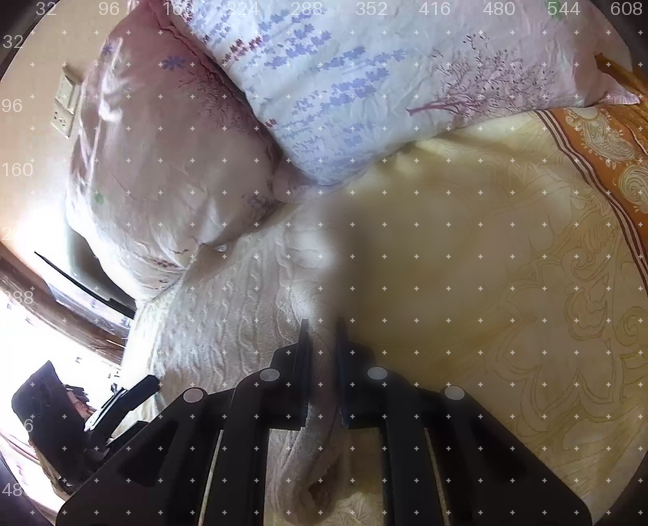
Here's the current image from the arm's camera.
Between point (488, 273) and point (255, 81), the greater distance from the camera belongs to point (255, 81).
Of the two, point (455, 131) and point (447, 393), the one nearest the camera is point (447, 393).
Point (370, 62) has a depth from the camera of 0.136 m.
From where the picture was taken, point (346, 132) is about 0.200 m away.
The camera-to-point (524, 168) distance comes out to 0.127 m.
